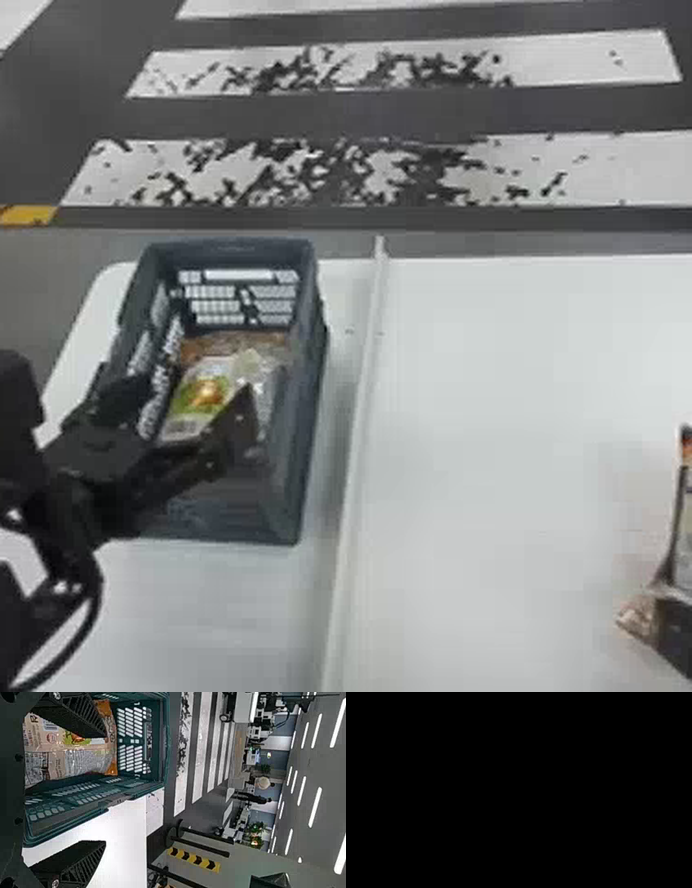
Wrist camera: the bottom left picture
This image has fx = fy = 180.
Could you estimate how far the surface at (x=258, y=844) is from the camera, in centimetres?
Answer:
968.3 centimetres.
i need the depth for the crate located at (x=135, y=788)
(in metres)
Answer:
0.359 metres.
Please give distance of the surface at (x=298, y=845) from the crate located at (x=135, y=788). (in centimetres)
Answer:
756.3 centimetres.
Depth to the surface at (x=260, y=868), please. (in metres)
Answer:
2.388 metres.
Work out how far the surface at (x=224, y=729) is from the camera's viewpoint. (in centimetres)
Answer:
462.9 centimetres.
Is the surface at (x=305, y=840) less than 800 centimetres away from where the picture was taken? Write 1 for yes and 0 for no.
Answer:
1
